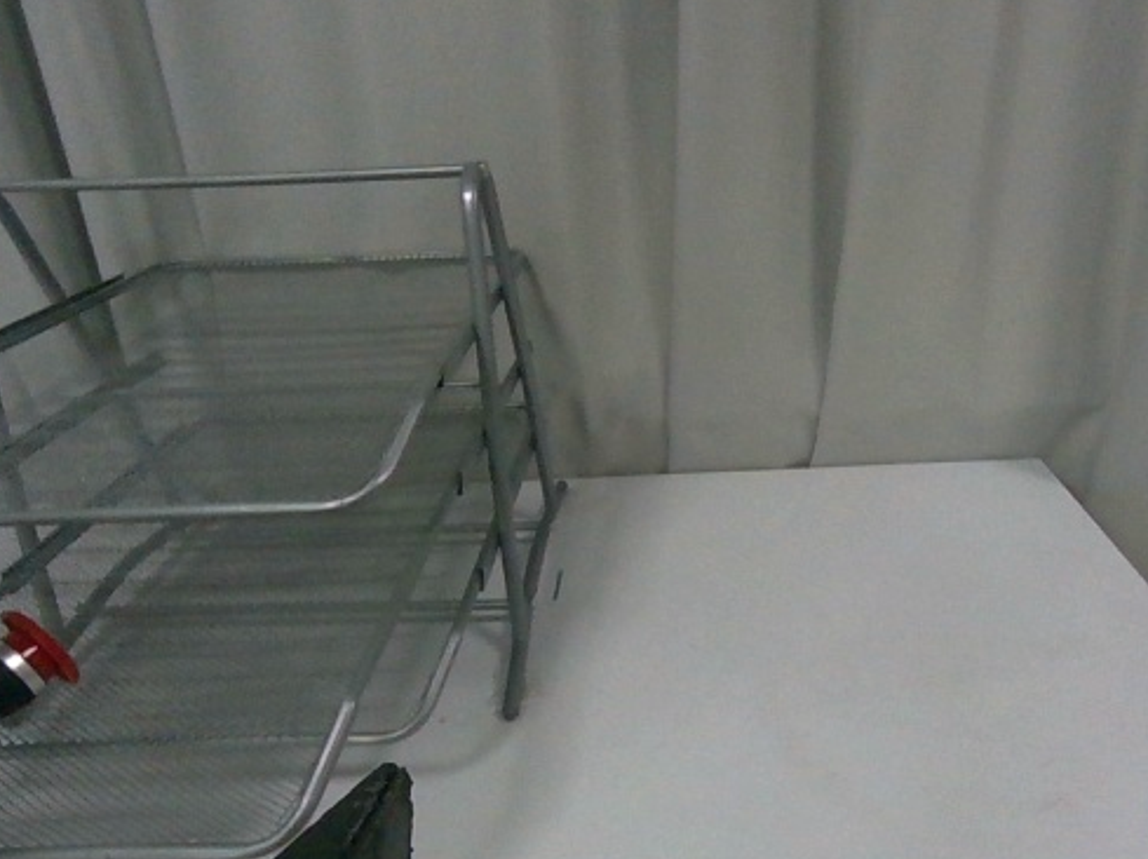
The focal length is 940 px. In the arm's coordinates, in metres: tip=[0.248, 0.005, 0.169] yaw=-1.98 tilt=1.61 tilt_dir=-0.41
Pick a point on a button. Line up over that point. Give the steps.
Button: at (34, 648)
Where the gripper would land: below the image
Gap right in the image ~ -0.278 m
Gap up in the image ~ 0.238 m
Image right, in the arm's axes = (cos(yaw), sin(yaw)) = (cos(-1.98), sin(-1.98)) = (-0.398, -0.917)
Image up, in the arm's axes = (-sin(yaw), cos(yaw)) = (0.917, -0.398)
Move = gap right * image right + gap up * image up = -0.278 * (-0.398, -0.917) + 0.238 * (0.917, -0.398) = (0.329, 0.160) m
Target = tip + move = (0.248, 0.005) + (0.329, 0.160) = (0.577, 0.165) m
Length of the move = sqrt(0.329**2 + 0.160**2) = 0.366 m
Lined up to begin with (within 0.02 m)? 0.366 >= 0.02, so no
